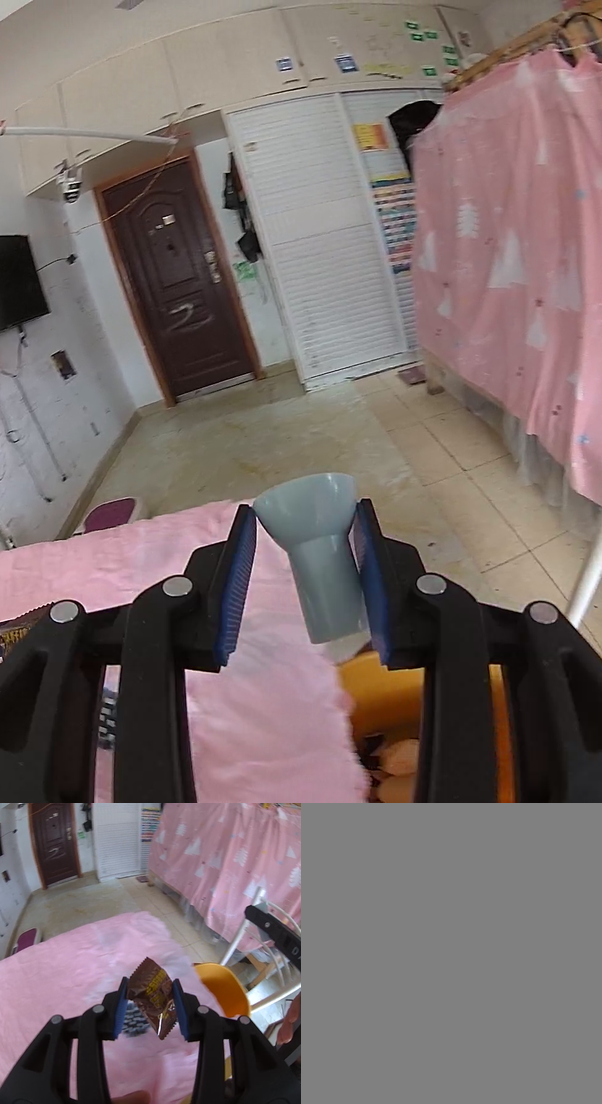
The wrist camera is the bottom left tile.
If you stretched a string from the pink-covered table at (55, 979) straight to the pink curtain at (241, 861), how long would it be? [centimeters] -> ~132.2 centimeters.
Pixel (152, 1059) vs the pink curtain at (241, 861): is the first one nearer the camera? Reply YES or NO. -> YES.
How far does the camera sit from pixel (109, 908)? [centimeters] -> ~164.1 centimeters.
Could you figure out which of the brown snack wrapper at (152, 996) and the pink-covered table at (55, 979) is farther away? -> The pink-covered table.
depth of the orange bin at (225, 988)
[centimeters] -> ~40.4 centimeters.
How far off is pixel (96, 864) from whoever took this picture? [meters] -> ~1.910 meters.
